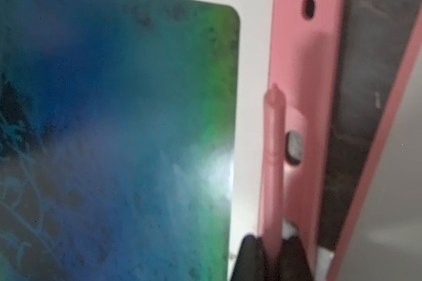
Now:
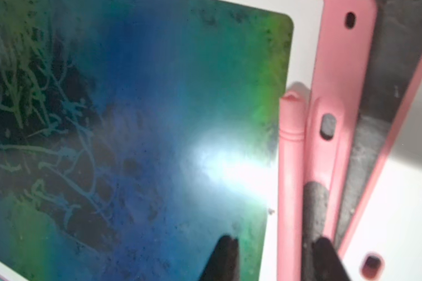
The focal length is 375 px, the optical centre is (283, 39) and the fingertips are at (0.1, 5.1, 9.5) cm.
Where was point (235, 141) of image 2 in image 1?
[184, 168]
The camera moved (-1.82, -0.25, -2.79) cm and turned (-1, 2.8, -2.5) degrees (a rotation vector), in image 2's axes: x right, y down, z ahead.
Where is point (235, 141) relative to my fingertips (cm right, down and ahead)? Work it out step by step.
Match in image 1: (184, 168)
Lens distortion: small
With the camera's turn undone = (184, 168) rotated by (1, -2.8, 2.5) degrees = (159, 158)
Shift in x = 159 - 235 = -76 px
Pixels from centre = 159 - 283 = -124 px
Depth = (focal length * move right - pixels from centre * move ahead) / shift = (375 * (-1.82) - (-124) * (-2.79)) / (-76) = (-682.5 - 345.96) / (-76) = -1028.46 / (-76) = 13.5 cm
Right of the camera ≈ -1.7 cm
Down from the camera ≈ 3.4 cm
From the fingertips = (right, down, depth) - fingertips = (-1.7, 3.4, 13.5) - (0.1, 5.1, 9.5) = (-1.8, -1.7, 4.0) cm
Would the fingertips close on that exact spot? no
